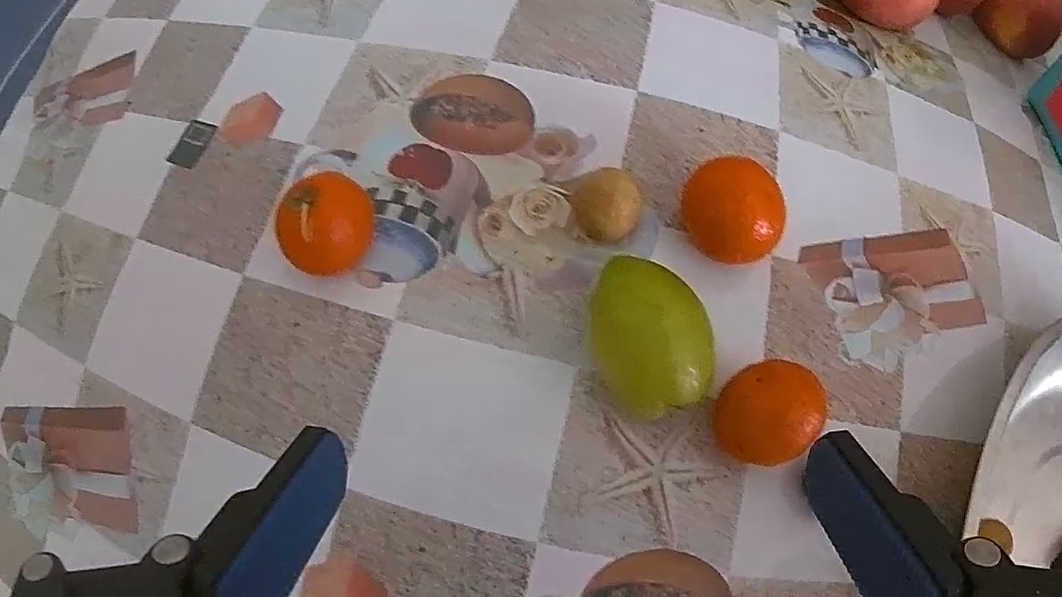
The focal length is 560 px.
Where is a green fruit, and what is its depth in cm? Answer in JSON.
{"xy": [649, 332], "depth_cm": 16.0}
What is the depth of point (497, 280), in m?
0.20
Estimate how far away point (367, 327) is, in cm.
18.7
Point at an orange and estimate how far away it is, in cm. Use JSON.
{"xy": [770, 413], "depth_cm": 15.7}
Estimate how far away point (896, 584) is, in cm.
6.6
